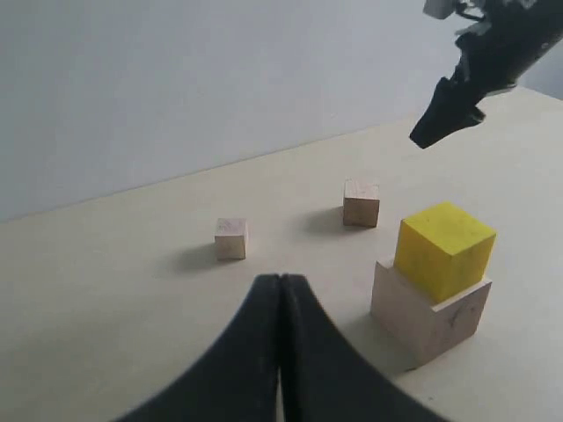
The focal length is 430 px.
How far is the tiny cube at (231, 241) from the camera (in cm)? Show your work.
Real size ~ 5.4 cm
Opposite edges: (231, 218), (231, 258)
Apparent size = 258 - 218 = 40 px
Distance from the camera = focal length * real size / apparent size = 430 * 5.4 / 40 = 58.0 cm
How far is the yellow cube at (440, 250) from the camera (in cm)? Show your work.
Real size ~ 9.1 cm
Opposite edges: (400, 225), (482, 277)
Apparent size = sqrt((482 - 400)**2 + (277 - 225)**2) = 97 px
Distance from the camera = focal length * real size / apparent size = 430 * 9.1 / 97 = 40.3 cm
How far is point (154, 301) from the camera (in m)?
0.52
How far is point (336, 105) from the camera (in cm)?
83.7
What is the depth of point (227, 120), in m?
0.75
